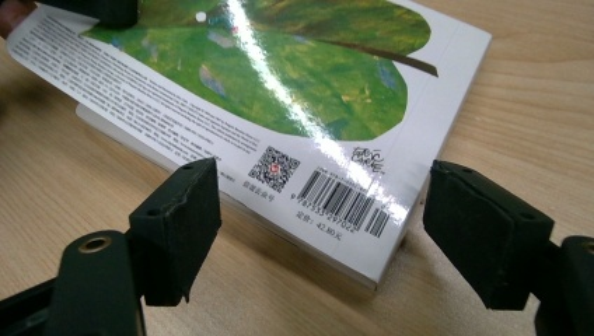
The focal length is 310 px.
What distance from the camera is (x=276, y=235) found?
120mm

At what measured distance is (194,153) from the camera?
12.5 cm

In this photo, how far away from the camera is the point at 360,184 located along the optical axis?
0.110m

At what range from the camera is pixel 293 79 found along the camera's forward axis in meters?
0.134

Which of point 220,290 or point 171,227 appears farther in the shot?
point 220,290

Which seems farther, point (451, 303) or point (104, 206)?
point (104, 206)

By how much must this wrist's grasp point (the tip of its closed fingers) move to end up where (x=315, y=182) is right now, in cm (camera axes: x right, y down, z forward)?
(-0.2, -0.1, 0.1)

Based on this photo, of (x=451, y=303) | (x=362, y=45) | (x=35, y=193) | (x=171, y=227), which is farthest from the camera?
(x=35, y=193)

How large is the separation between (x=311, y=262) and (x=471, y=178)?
62 millimetres

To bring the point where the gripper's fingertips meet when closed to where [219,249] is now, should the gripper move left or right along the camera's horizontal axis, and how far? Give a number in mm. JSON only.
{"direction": "left", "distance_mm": 40}

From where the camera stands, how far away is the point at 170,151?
0.126 m

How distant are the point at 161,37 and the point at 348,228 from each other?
0.126 metres

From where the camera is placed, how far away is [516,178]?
11.9 centimetres

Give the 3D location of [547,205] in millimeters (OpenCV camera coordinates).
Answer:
(93, 14, 112)

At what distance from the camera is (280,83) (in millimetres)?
134

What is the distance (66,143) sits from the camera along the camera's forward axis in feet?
0.548

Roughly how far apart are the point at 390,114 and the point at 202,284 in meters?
0.093

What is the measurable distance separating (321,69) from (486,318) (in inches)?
4.20

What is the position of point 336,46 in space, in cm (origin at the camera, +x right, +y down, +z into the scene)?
(1.7, -5.1, 12.9)

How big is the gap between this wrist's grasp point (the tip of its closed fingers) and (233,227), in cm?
4.1

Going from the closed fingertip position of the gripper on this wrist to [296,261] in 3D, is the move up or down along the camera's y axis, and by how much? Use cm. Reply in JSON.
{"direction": "down", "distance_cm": 2.8}

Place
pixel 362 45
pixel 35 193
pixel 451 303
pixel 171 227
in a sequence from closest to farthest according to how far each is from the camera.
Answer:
pixel 171 227 < pixel 451 303 < pixel 362 45 < pixel 35 193

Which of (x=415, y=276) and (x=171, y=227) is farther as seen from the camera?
(x=415, y=276)

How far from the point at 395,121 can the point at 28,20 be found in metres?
0.184

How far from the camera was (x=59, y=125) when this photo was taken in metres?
0.177

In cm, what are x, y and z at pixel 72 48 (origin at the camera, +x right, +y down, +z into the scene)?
(-10.6, -5.7, 14.3)

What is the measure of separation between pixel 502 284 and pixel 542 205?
6.7 centimetres
